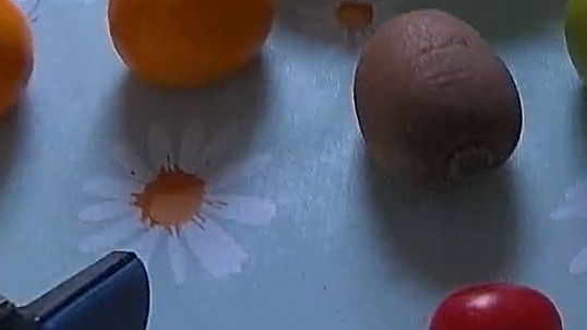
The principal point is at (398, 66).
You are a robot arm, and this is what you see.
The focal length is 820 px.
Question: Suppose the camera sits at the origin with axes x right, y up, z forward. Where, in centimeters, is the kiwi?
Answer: [1.6, -0.5, 23.6]

